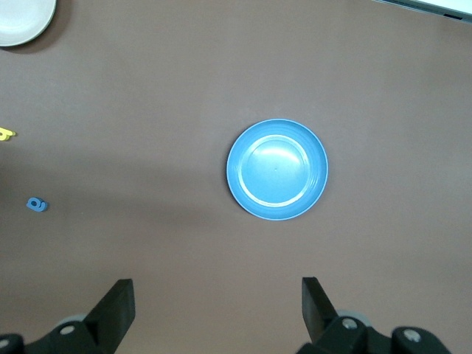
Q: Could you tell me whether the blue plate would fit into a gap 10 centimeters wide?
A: No.
